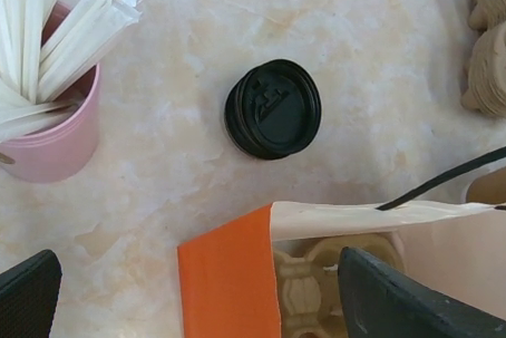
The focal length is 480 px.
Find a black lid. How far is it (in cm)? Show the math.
Pixel: (274, 102)
Opposite edges: (230, 133), (317, 90)
Apparent size = sqrt((317 - 230)^2 + (133 - 90)^2) = 97 px
Real size: about 10.0 cm
Distance = focal length * real size / apparent size = 480 * 10.0 / 97 = 49.5 cm
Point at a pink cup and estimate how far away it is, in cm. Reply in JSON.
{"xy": [41, 157], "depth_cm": 36.9}
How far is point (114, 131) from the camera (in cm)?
48.5
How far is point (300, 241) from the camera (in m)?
0.497
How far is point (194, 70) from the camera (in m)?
0.513
